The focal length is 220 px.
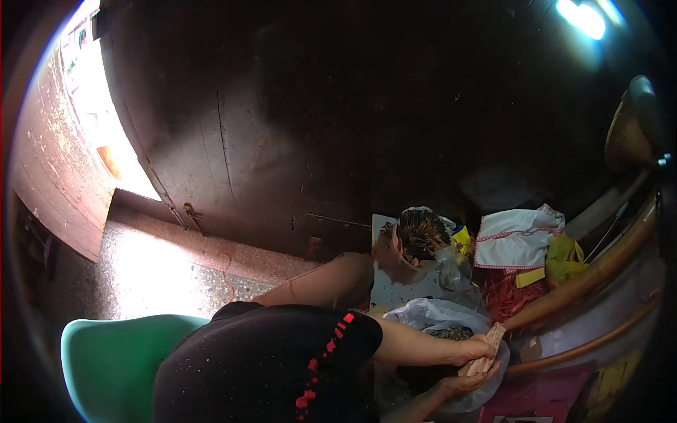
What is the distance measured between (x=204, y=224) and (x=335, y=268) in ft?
2.365

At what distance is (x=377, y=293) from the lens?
530 millimetres

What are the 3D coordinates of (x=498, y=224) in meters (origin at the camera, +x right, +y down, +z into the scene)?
(0.508, 0.049, 0.579)

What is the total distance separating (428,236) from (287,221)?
1.685ft

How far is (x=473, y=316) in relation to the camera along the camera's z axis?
1.444 ft

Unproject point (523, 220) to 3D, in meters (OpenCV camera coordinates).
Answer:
(0.600, 0.036, 0.541)

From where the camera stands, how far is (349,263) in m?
0.499

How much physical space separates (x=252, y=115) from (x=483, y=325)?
747 millimetres

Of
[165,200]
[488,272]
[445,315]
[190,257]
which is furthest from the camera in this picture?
[190,257]

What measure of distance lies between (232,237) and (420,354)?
0.963 metres

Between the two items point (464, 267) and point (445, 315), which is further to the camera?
point (464, 267)

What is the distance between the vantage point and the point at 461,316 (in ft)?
1.410

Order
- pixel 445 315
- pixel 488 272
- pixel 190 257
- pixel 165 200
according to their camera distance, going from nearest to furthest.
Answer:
pixel 445 315 → pixel 488 272 → pixel 165 200 → pixel 190 257

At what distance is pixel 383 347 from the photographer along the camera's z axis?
0.295m

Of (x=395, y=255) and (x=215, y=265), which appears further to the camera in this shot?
(x=215, y=265)

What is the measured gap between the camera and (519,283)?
19.48 inches

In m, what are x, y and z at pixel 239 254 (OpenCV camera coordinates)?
(-0.526, 0.225, 0.976)

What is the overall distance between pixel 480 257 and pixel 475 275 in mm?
92

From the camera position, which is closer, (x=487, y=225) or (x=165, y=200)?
(x=487, y=225)

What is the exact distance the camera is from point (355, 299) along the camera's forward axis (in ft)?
1.539

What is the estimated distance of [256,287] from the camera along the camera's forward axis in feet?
3.012

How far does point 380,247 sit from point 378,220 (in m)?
0.087

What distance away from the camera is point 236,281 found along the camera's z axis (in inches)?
35.36
